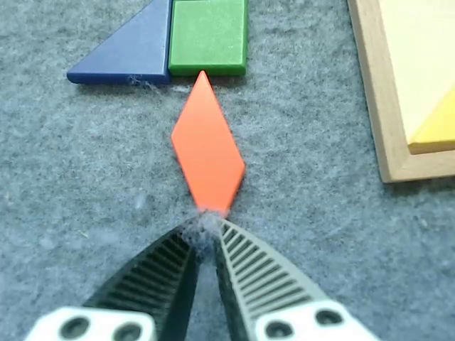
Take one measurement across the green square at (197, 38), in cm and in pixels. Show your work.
True size ≈ 3.4 cm
Edges: (170, 38), (247, 38)
Size in the image = 247 - 170 = 77 px
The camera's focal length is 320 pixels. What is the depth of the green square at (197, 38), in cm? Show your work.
Distance = focal length * true size / size in the image = 320 * 3.4 / 77 = 14.1 cm
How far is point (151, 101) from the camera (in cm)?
14.8
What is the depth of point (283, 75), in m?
0.146
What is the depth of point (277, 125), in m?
0.143
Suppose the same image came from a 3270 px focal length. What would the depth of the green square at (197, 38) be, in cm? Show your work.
Distance = focal length * true size / size in the image = 3270 * 3.4 / 77 = 144.4 cm
